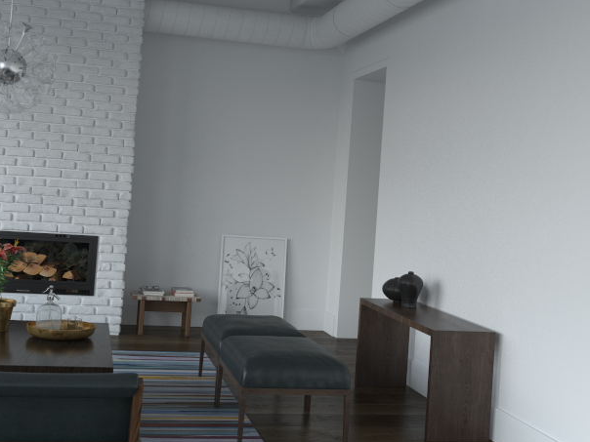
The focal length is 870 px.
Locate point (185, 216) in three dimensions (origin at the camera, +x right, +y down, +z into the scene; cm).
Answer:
(-104, -5, 822)

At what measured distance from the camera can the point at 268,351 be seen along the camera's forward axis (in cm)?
468

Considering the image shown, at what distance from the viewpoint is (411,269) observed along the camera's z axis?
6390mm

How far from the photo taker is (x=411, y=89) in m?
6.58

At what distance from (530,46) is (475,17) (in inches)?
32.6

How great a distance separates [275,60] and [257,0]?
60cm

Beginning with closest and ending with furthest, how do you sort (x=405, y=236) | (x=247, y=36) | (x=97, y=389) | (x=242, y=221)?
(x=97, y=389) → (x=405, y=236) → (x=247, y=36) → (x=242, y=221)

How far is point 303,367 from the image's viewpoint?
4.56 metres

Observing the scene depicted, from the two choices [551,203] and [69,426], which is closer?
[69,426]

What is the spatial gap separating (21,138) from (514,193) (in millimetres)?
4308

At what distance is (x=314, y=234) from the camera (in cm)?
852

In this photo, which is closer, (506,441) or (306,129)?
(506,441)

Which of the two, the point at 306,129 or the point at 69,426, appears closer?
the point at 69,426

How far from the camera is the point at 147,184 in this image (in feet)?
26.7

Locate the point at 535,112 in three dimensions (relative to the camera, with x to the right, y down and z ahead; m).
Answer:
(1.32, -0.59, 4.69)

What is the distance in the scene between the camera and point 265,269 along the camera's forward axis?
27.4 ft

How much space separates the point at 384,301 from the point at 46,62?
2735 millimetres

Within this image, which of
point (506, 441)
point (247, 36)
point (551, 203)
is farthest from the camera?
point (247, 36)

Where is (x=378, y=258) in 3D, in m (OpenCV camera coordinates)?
(0.68, 0.30, 7.13)

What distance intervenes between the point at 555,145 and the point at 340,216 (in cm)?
392

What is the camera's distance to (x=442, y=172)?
19.4ft

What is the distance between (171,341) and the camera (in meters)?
7.41

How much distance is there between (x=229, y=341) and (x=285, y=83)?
12.7ft
